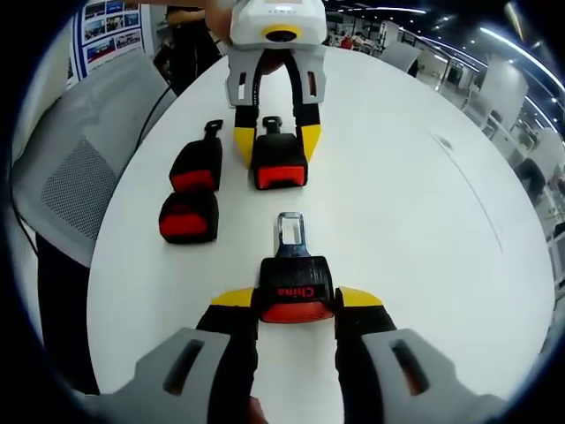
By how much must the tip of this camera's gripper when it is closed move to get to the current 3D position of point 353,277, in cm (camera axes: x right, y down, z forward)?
(5.2, -0.5, 1.9)

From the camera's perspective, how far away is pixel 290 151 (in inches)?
7.10

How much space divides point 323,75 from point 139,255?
0.261m

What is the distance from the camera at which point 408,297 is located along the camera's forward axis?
133mm

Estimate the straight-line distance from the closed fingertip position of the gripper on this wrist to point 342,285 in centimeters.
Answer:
4.3

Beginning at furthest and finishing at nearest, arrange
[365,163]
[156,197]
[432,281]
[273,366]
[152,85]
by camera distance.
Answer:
1. [152,85]
2. [365,163]
3. [156,197]
4. [432,281]
5. [273,366]

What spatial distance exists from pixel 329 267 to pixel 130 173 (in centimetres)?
29.5

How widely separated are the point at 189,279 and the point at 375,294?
0.158 m

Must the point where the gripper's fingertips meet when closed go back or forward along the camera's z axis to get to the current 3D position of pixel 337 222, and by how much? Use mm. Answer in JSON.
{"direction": "forward", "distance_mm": 50}

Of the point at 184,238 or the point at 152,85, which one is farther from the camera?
the point at 152,85

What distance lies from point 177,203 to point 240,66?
0.459ft

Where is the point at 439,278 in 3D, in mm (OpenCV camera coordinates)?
(161, 72, 141)

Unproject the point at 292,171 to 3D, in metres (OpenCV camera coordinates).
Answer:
(0.005, -0.037, 0.173)

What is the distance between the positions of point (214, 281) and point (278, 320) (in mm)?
63

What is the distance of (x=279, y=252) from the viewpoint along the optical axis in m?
0.146

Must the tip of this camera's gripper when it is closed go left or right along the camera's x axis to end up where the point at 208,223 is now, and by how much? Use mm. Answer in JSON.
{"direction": "left", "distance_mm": 67}

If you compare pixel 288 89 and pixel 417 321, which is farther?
pixel 288 89

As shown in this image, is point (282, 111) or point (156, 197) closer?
point (156, 197)

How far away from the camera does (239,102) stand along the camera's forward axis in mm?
155

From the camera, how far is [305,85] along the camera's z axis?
155mm

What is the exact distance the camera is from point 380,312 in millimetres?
76

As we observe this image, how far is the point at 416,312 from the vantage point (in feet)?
0.406

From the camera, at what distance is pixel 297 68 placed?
0.475ft

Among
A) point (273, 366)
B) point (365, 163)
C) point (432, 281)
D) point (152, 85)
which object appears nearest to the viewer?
point (273, 366)

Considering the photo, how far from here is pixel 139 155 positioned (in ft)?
0.739

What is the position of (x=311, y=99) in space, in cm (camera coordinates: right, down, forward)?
(2.4, -11.2, 16.4)

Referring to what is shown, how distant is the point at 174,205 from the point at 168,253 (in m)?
0.047
